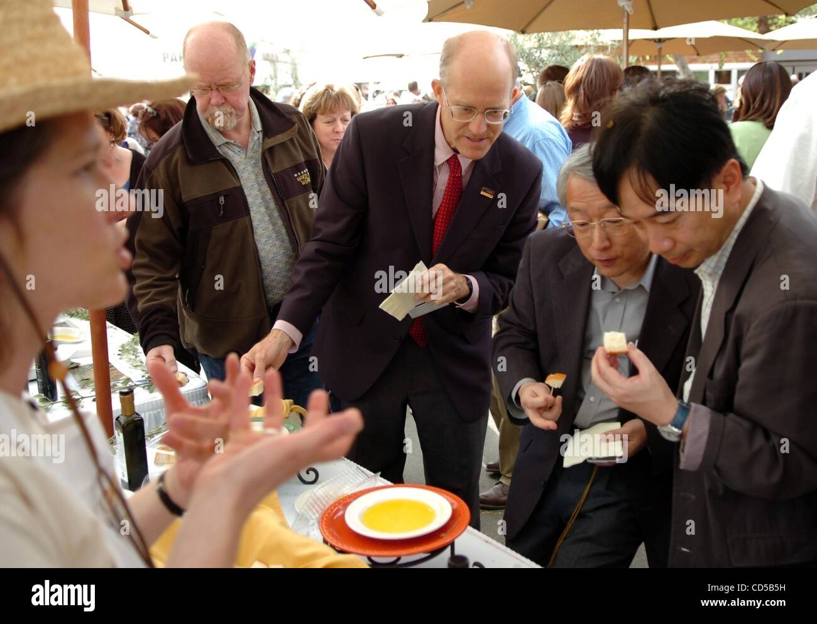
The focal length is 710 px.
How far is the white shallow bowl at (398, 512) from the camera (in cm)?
183.8
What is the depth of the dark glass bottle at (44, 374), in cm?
302.3
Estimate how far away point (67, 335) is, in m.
3.53
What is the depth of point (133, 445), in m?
2.16
